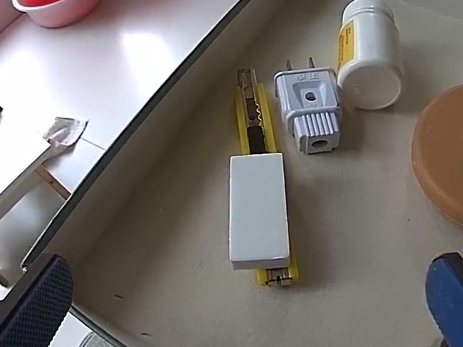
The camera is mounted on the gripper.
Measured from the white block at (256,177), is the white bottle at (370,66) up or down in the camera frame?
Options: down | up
up
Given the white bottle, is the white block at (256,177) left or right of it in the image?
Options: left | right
left
